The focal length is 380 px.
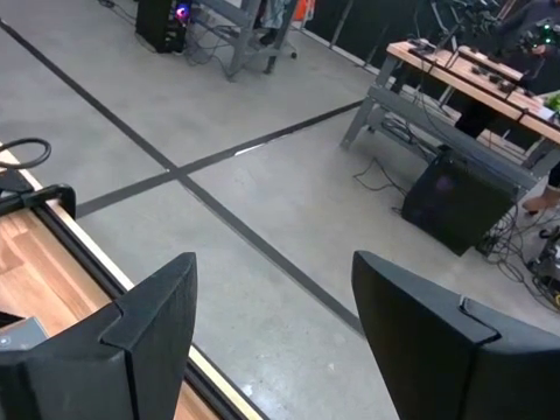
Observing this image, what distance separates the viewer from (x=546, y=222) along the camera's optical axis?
121.50 inches

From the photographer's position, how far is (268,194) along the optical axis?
230.7 cm

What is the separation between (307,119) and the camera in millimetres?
3264

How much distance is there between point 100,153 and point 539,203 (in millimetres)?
3065

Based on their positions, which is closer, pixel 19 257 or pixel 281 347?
pixel 19 257

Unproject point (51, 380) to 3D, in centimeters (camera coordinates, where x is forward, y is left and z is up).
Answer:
(3.6, 2.3, -1.7)

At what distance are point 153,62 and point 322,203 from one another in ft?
6.18

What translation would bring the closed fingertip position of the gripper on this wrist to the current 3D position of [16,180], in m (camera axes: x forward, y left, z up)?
(0.476, 0.434, 0.066)

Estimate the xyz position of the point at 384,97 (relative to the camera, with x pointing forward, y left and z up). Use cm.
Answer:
(276.7, -73.8, 80.4)

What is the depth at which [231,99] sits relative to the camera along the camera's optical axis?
305.6 centimetres

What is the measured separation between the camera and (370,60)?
4.87 m

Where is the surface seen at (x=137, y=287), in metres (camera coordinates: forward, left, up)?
(0.079, 0.031, -0.017)

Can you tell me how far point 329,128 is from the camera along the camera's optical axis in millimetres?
3273

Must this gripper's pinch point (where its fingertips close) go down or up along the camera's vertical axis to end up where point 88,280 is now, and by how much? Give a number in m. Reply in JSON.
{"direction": "down", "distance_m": 0.086}

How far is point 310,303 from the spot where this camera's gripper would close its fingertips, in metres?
1.75

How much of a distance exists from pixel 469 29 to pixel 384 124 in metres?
0.82

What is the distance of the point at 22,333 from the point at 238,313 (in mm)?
1349

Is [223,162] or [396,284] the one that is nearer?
[396,284]

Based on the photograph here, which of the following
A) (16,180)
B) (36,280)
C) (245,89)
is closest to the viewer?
(36,280)

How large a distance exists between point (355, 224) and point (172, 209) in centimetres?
112.7

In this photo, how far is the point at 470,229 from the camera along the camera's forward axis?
2.43 metres

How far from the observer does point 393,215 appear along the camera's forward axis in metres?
2.62

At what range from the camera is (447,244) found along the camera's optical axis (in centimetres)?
254.4

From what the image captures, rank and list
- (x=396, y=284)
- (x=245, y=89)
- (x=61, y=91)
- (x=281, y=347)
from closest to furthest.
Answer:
1. (x=396, y=284)
2. (x=281, y=347)
3. (x=61, y=91)
4. (x=245, y=89)

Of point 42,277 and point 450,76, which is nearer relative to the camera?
point 42,277

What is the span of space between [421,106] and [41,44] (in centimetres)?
280.3

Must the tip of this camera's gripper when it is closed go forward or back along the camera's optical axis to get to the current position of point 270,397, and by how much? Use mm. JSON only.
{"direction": "forward", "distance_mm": 1295}
